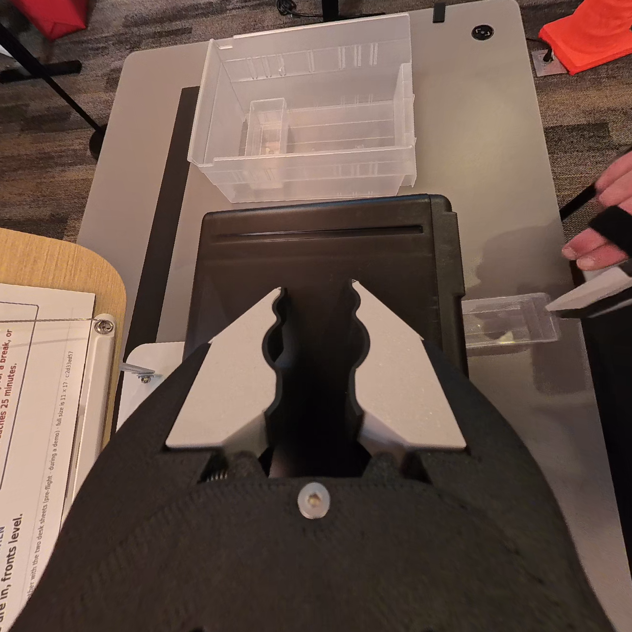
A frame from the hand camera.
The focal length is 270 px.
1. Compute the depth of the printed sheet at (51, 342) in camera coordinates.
~20.2 centimetres.
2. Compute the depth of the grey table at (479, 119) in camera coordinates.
~41.2 centimetres.
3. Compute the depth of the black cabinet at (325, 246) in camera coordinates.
~16.2 centimetres.
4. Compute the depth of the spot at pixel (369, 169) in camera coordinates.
~34.3 centimetres.
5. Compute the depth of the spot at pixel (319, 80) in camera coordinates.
~42.2 centimetres.
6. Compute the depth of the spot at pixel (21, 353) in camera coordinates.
~19.2 centimetres.
